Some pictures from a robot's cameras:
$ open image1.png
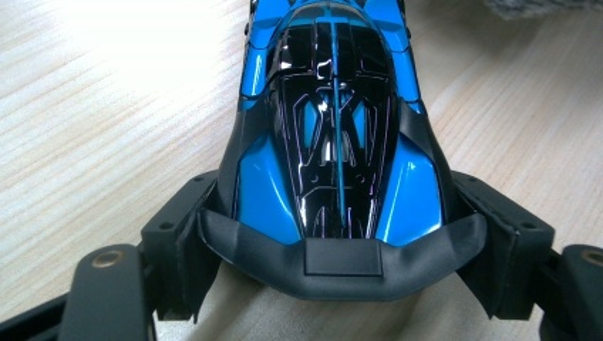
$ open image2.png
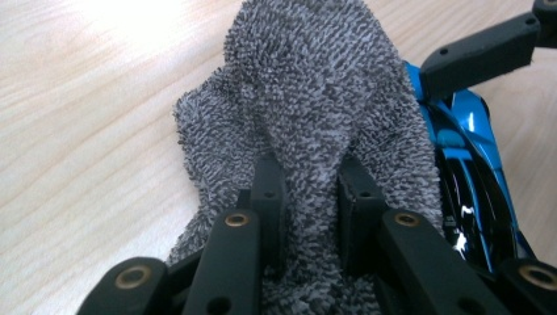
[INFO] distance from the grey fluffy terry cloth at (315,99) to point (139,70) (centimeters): 10
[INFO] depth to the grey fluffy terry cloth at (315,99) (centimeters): 8
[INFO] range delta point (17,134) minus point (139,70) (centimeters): -2
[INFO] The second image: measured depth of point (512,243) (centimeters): 10
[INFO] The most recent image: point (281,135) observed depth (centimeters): 8
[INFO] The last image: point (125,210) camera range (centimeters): 11
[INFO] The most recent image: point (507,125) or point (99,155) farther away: point (507,125)
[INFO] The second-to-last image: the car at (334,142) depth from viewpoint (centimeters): 8
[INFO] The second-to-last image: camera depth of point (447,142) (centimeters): 12
